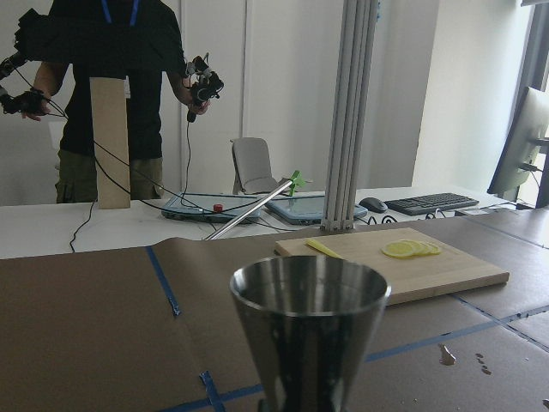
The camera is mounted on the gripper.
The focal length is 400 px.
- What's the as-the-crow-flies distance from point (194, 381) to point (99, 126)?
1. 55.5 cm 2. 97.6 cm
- 2
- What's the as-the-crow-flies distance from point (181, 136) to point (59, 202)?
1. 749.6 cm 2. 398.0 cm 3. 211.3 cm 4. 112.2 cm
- 4
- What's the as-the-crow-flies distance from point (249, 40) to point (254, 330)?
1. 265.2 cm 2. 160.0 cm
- 1
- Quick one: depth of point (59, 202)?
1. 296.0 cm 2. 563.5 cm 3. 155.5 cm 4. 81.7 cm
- 3
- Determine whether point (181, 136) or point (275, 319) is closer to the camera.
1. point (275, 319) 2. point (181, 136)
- 1
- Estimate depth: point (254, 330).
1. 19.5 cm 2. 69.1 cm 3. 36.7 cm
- 1
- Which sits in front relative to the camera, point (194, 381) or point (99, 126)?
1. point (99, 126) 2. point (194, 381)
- 2
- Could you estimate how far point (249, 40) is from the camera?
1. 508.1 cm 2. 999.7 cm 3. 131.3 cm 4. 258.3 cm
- 4
